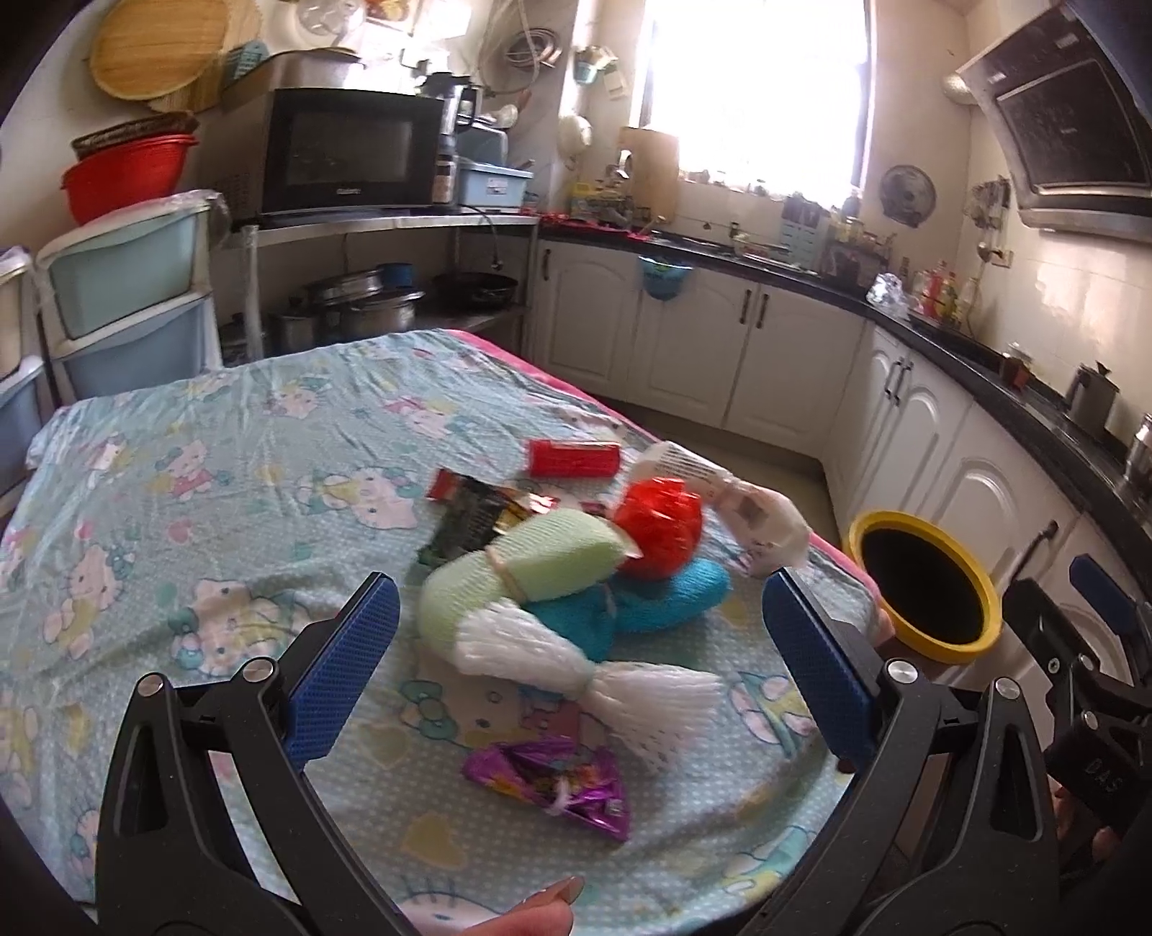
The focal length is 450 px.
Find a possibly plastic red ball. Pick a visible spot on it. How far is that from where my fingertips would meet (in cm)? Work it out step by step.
Where the fingertips would meet: pixel (575, 574), depth: about 13.1 cm
Possibly plastic red ball: pixel (659, 528), depth: about 25.9 cm
Forward = object depth - fingertip depth = 25.9 - 13.1 = 12.8 cm
Right of the fingertips: about 5.0 cm
Down from the fingertips: about 0.7 cm
Total distance = sqrt(forward^2 + right^2 + down^2) = sqrt(12.8^2 + 5.0^2 + 0.7^2) = 13.8 cm
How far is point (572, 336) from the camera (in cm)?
169.9
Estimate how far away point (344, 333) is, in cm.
97.6
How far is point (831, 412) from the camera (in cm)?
145.1
